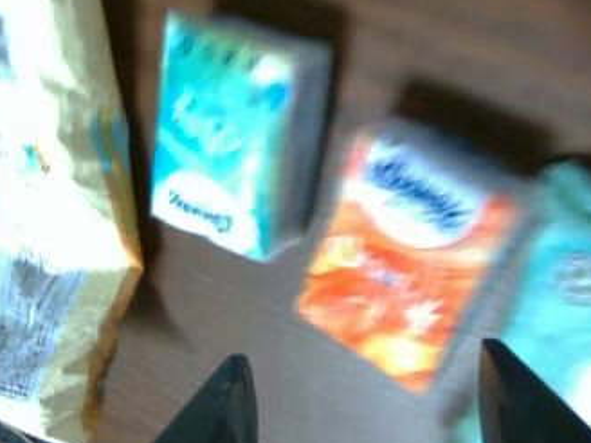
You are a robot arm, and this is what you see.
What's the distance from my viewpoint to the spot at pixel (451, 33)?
17.1 cm

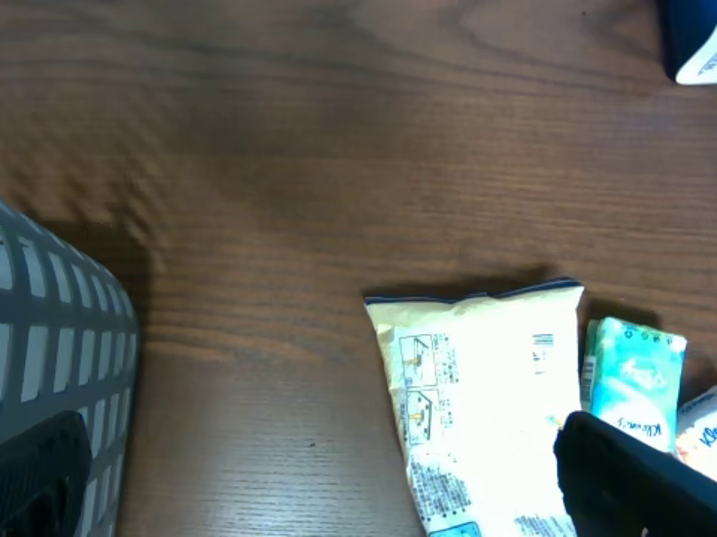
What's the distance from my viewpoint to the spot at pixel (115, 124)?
33.3 cm

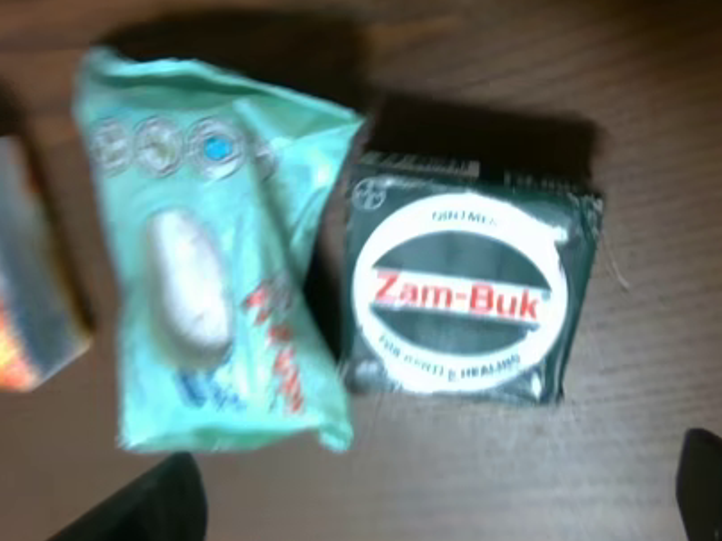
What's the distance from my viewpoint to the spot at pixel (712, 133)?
14.1 cm

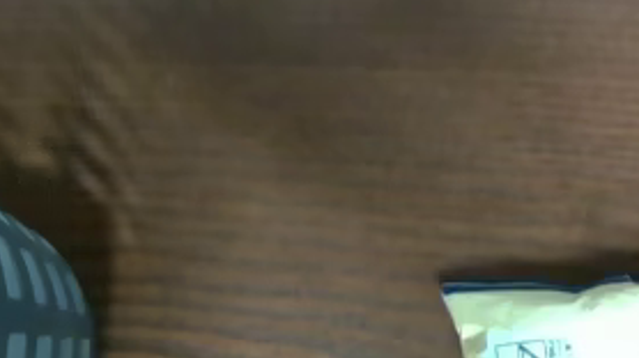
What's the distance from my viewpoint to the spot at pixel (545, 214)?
32.7 cm

